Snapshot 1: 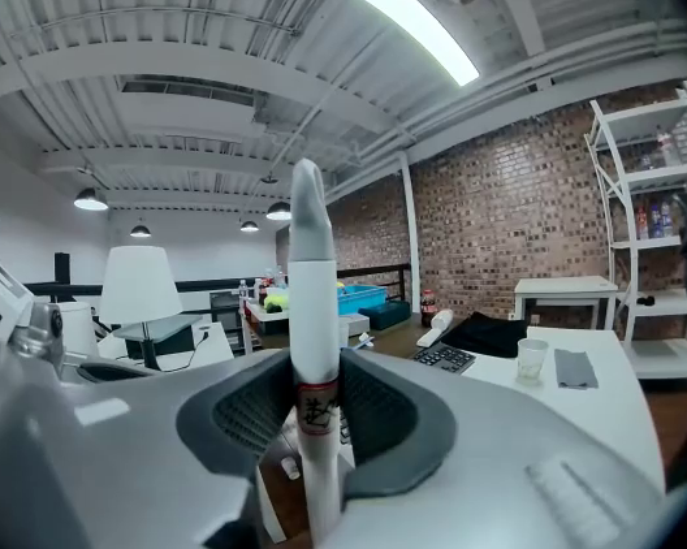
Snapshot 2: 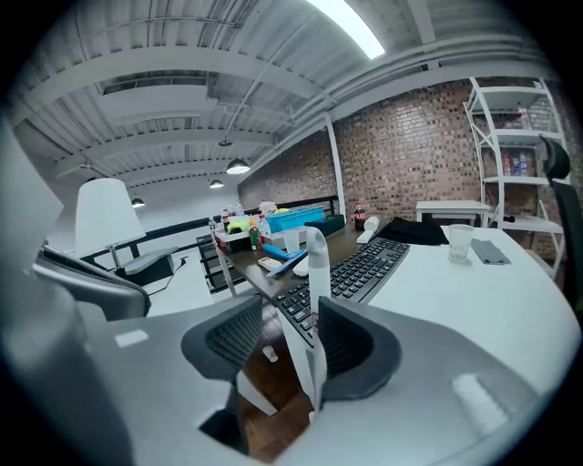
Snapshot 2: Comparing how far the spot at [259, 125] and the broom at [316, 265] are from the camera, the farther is the spot at [259, 125].
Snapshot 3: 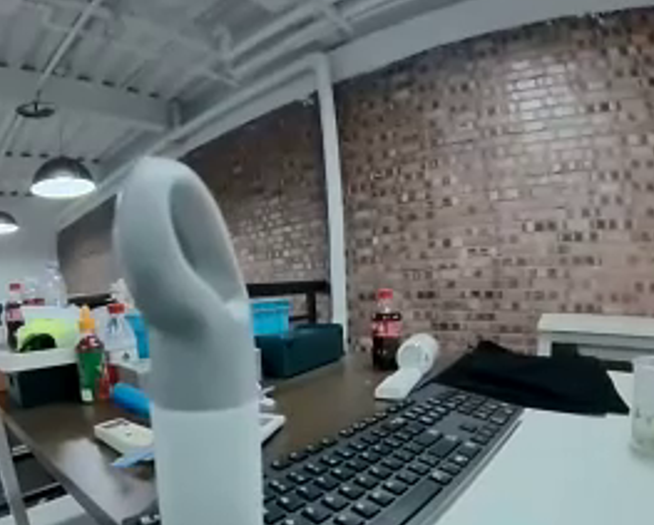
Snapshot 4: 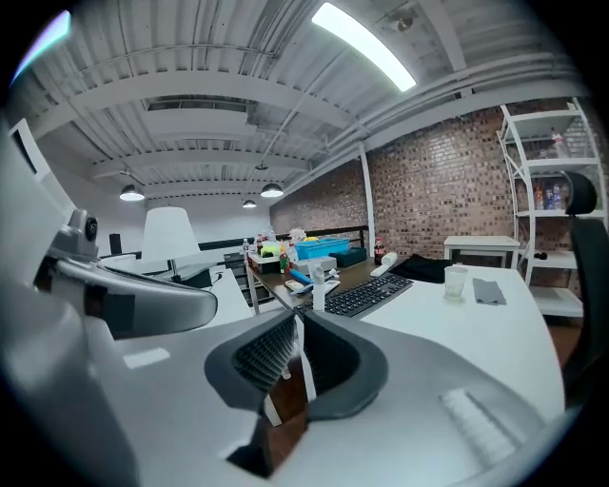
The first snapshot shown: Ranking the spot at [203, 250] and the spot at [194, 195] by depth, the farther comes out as the spot at [203, 250].
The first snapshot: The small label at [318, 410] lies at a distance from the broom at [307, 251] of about 0.08 m.
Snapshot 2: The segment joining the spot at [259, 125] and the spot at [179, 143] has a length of 1.82 m.
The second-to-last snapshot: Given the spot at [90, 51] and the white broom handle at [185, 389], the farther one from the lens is the spot at [90, 51].
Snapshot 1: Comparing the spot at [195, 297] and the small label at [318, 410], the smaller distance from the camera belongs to the small label at [318, 410].
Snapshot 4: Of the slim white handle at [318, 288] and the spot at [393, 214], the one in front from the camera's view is the slim white handle at [318, 288].
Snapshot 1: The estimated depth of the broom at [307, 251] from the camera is 0.08 m.
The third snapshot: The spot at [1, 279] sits 3.92 m from the camera.
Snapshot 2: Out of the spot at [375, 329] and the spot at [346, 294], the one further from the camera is the spot at [346, 294].
